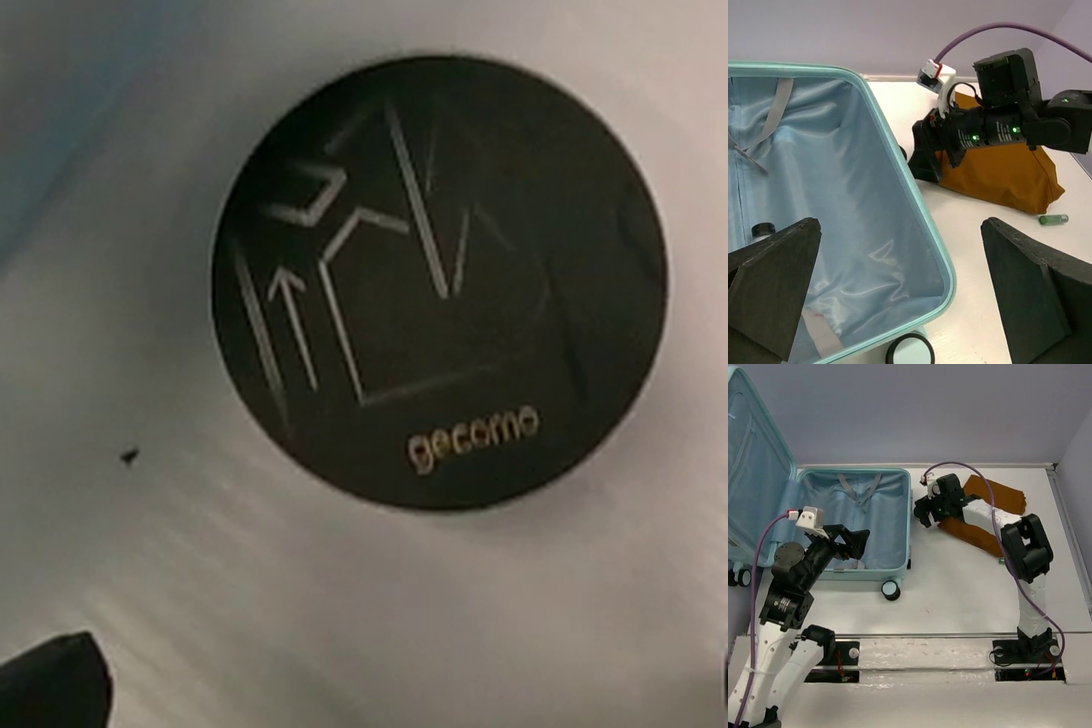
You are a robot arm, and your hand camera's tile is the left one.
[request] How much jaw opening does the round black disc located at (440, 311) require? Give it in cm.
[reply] It measures about 6.4 cm.
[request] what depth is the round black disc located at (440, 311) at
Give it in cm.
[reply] 16.5 cm from the camera.
